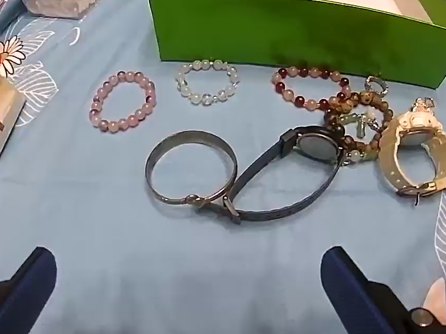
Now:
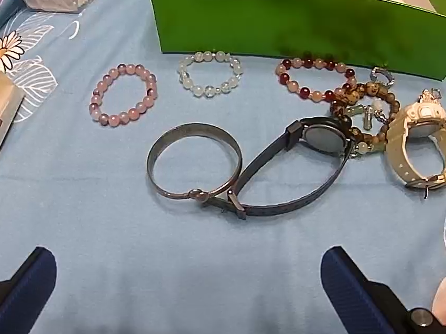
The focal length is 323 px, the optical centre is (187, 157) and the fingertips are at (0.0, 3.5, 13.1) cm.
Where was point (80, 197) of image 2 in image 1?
[80, 201]
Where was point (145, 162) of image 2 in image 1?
[144, 168]
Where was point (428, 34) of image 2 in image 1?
[422, 44]
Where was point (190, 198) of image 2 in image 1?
[187, 203]
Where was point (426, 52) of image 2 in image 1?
[420, 61]
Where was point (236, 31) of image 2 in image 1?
[232, 40]
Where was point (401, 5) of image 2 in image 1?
[395, 16]
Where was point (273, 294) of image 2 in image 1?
[266, 298]
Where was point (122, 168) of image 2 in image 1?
[121, 174]
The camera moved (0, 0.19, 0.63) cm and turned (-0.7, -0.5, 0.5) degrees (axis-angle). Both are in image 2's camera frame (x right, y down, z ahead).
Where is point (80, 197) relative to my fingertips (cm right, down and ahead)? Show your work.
In image 1: (80, 201)
Lens distortion: small
Without the rotation = (80, 201) rotated by (0.7, 0.5, -0.5) degrees = (84, 198)
Shift in x = 84 - 80 = 4 px, too small to triangulate
Estimated depth: about 20.6 cm
Right of the camera: about -7.1 cm
Down from the camera: about 2.6 cm
From the fingertips = (right, down, depth) - fingertips = (-7.1, 2.6, 20.6) - (0.0, 3.5, 13.1) = (-7.1, -0.9, 7.5) cm
Would closing now pinch that exact spot? no
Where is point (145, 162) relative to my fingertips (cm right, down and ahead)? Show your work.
In image 1: (144, 168)
Lens distortion: small
Without the rotation = (144, 168) rotated by (0.7, 0.5, -0.5) degrees = (147, 164)
Shift in x = 147 - 145 = 2 px, too small to triangulate
Estimated depth: about 21.5 cm
Right of the camera = (x - centre x) * depth / focal length = (145 - 187) * 21.5 / 323 = -2.8 cm
Down from the camera = (y - centre y) * depth / focal length = (162 - 157) * 21.5 / 323 = 0.3 cm
From the fingertips = (right, down, depth) - fingertips = (-2.8, 0.3, 21.5) - (0.0, 3.5, 13.1) = (-2.8, -3.2, 8.4) cm
Would closing now pinch that exact spot? no
